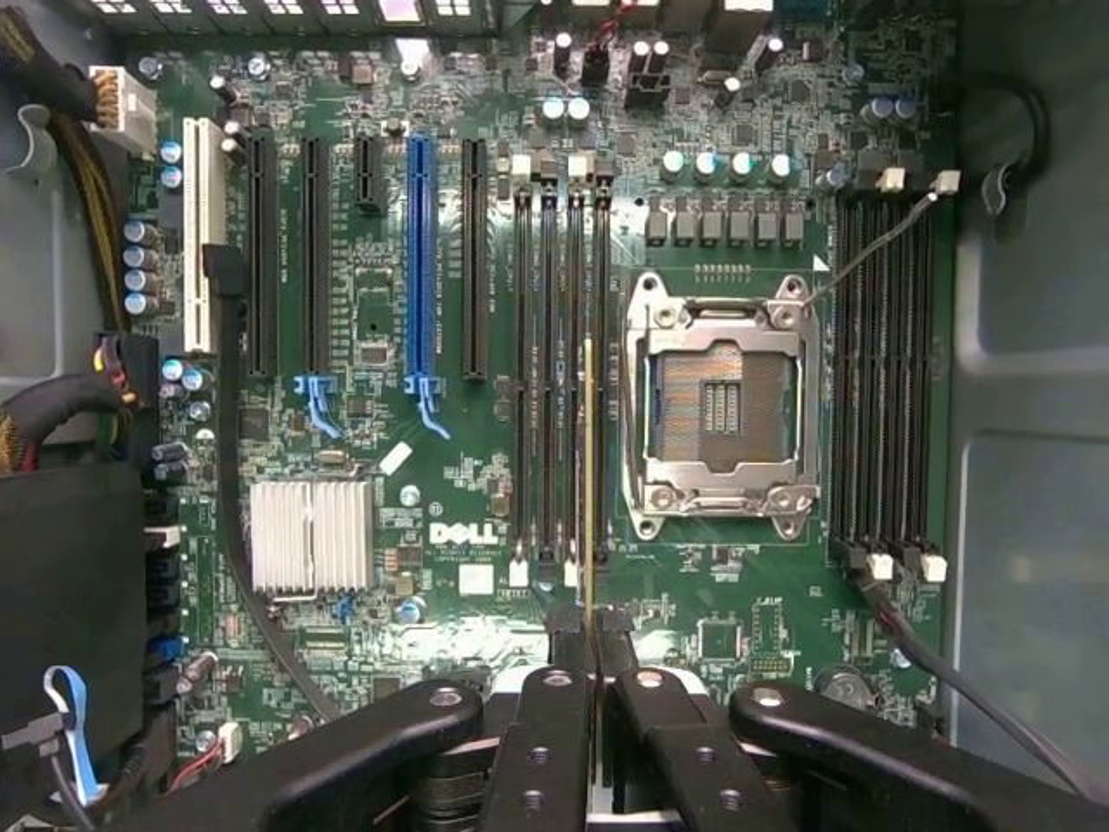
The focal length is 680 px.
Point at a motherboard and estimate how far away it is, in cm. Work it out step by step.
Pixel: (557, 373)
Edges: (164, 395), (944, 362)
Apparent size = sqrt((944 - 164)^2 + (395 - 362)^2) = 781 px
True size ≈ 30.1 cm
Depth = focal length * true size / apparent size = 680 * 30.1 / 781 = 26.2 cm
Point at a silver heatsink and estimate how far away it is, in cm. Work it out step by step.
Pixel: (309, 527)
Edges: (252, 537), (371, 537)
Apparent size = 371 - 252 = 119 px
True size ≈ 4.6 cm
Depth = focal length * true size / apparent size = 680 * 4.6 / 119 = 26.3 cm
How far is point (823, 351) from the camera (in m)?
0.27
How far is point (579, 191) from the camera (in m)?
0.26
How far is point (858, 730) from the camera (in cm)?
9.2
